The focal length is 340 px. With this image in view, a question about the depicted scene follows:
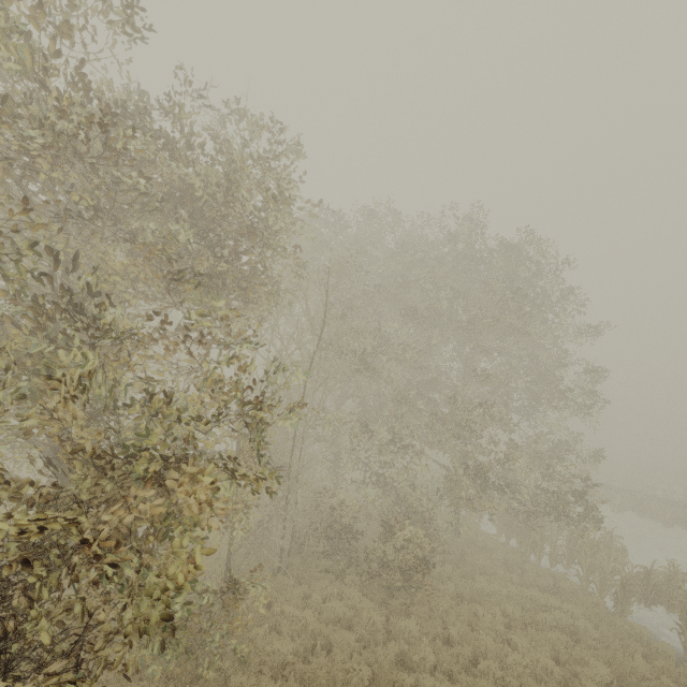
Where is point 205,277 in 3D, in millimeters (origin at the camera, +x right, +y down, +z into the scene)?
(-2856, -1367, 7113)

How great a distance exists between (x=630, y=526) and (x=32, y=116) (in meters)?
34.7

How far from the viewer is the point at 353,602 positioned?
1049cm

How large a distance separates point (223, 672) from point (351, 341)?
9.37 m

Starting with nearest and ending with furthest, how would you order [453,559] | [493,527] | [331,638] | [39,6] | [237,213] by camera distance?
[39,6] < [237,213] < [331,638] < [453,559] < [493,527]

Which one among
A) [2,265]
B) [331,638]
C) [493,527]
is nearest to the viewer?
[2,265]

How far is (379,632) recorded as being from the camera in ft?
31.2

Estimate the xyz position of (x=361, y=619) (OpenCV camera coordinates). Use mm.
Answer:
(491, 7670, 9531)

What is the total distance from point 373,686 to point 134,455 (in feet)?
27.0

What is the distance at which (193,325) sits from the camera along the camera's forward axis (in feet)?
15.7

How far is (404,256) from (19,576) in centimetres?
1537

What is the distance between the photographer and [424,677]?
8.16m

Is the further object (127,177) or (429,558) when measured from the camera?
(429,558)

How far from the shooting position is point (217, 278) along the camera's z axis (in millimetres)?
7422

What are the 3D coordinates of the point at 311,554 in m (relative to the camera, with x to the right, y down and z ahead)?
(-1.19, 7.93, 12.91)

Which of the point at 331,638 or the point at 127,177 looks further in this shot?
the point at 331,638

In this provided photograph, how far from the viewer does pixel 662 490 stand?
31203mm

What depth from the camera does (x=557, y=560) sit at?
50.0 feet

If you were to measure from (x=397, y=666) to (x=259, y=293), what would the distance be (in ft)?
32.5

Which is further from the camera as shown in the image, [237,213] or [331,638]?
[331,638]

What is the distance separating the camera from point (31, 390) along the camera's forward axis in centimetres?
431

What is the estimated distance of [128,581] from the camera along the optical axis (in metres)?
3.69
